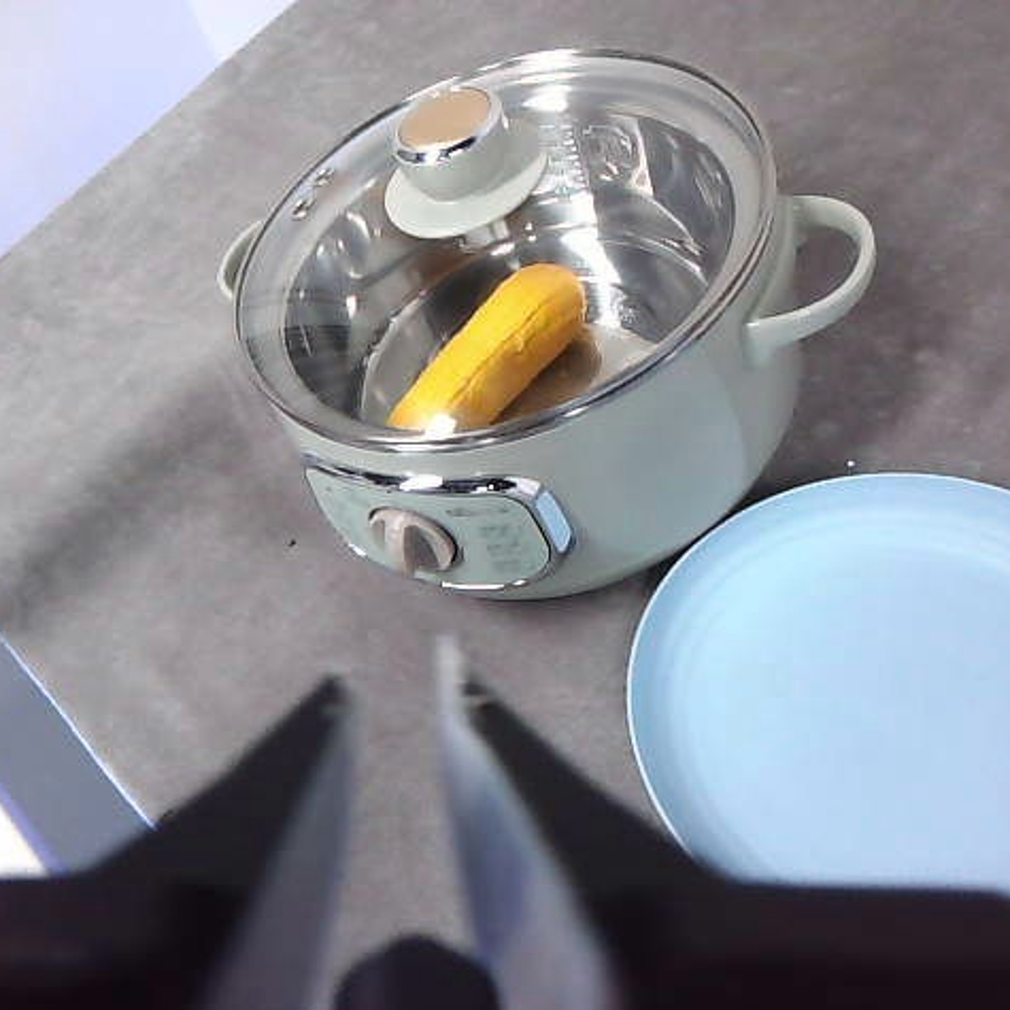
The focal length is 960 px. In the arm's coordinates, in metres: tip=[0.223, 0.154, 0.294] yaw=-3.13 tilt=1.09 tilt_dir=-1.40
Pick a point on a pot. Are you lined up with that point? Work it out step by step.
Pot: pixel (619, 169)
Going straight down, the gripper lands: below the picture
Gap right in the picture ~ 0.063 m
Gap up in the picture ~ 0.363 m
Picture right, in the arm's axes = (cos(yaw), sin(yaw)) = (cos(-3.13), sin(-3.13)) = (-1.000, -0.012)
Picture up, in the arm's axes = (-sin(yaw), cos(yaw)) = (0.012, -1.000)
Move = gap right * picture right + gap up * picture up = 0.063 * (-1.000, -0.012) + 0.363 * (0.012, -1.000) = (-0.059, -0.364) m
Goal = tip + move = (0.223, 0.154) + (-0.059, -0.364) = (0.164, -0.210) m
Distance to move = sqrt((-0.059)**2 + (-0.364)**2) = 0.369 m
Lined up (within 0.02 m)? 0.369 >= 0.02, so no
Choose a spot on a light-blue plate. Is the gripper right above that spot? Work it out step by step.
Light-blue plate: pixel (845, 692)
Going straight down, the gripper lands: below the picture
Gap right in the picture ~ 0.105 m
Gap up in the picture ~ 0.125 m
Picture right, in the arm's axes = (cos(yaw), sin(yaw)) = (cos(-3.13), sin(-3.13)) = (-1.000, -0.012)
Picture up, in the arm's axes = (-sin(yaw), cos(yaw)) = (0.012, -1.000)
Move = gap right * picture right + gap up * picture up = 0.105 * (-1.000, -0.012) + 0.125 * (0.012, -1.000) = (-0.103, -0.126) m
Goal = tip + move = (0.223, 0.154) + (-0.103, -0.126) = (0.120, 0.028) m
Distance to move = sqrt((-0.103)**2 + (-0.126)**2) = 0.163 m
Lined up (within 0.02 m)? 0.163 >= 0.02, so no
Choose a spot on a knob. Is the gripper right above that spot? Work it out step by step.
Knob: pixel (415, 543)
Going straight down, the gripper lands: below the picture
Gap right in the picture ~ -0.051 m
Gap up in the picture ~ 0.180 m
Picture right, in the arm's axes = (cos(yaw), sin(yaw)) = (cos(-3.13), sin(-3.13)) = (-1.000, -0.012)
Picture up, in the arm's axes = (-sin(yaw), cos(yaw)) = (0.012, -1.000)
Move = gap right * picture right + gap up * picture up = -0.051 * (-1.000, -0.012) + 0.180 * (0.012, -1.000) = (0.053, -0.179) m
Goal = tip + move = (0.223, 0.154) + (0.053, -0.179) = (0.276, -0.025) m
Distance to move = sqrt(0.053**2 + (-0.179)**2) = 0.187 m
Lined up (within 0.02 m)? 0.187 >= 0.02, so no
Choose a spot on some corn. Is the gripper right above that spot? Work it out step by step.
Corn: pixel (528, 320)
Going straight down, the gripper lands: below the picture
Gap right in the picture ~ 0.007 m
Gap up in the picture ~ 0.293 m
Picture right, in the arm's axes = (cos(yaw), sin(yaw)) = (cos(-3.13), sin(-3.13)) = (-1.000, -0.012)
Picture up, in the arm's axes = (-sin(yaw), cos(yaw)) = (0.012, -1.000)
Move = gap right * picture right + gap up * picture up = 0.007 * (-1.000, -0.012) + 0.293 * (0.012, -1.000) = (-0.003, -0.293) m
Goal = tip + move = (0.223, 0.154) + (-0.003, -0.293) = (0.220, -0.139) m
Distance to move = sqrt((-0.003)**2 + (-0.293)**2) = 0.293 m
Lined up (within 0.02 m)? 0.293 >= 0.02, so no
